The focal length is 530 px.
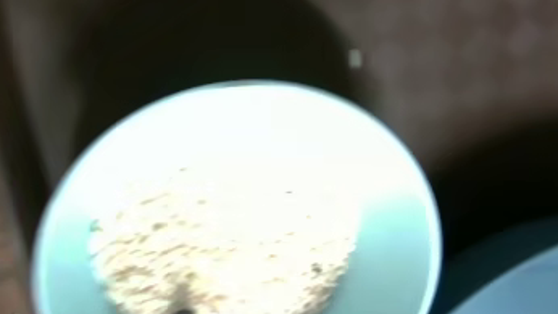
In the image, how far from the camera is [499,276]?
0.17m

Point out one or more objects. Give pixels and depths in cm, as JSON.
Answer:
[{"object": "small light-blue cup", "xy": [236, 242], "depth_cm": 18.4}]

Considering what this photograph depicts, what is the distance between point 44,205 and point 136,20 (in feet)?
0.24

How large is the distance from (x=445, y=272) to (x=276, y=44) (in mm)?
111

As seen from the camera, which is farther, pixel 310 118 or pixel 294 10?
pixel 294 10

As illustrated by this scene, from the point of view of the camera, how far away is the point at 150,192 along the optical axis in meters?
0.17

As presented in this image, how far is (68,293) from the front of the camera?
16.0 centimetres

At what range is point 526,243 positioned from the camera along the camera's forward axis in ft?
0.62

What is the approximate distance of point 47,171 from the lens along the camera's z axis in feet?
0.59

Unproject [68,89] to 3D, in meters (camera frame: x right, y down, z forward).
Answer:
(-0.072, -0.023, 0.172)

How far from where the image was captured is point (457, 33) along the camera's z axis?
0.643ft

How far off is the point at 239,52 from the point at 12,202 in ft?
0.32

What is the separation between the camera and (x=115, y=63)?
0.17 m

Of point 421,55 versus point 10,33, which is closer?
point 10,33

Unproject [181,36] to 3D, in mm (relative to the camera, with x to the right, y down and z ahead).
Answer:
(-33, -41, 175)

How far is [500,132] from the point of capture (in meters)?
0.21

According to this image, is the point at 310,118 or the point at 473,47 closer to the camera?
the point at 310,118

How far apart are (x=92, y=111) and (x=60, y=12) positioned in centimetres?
3.4
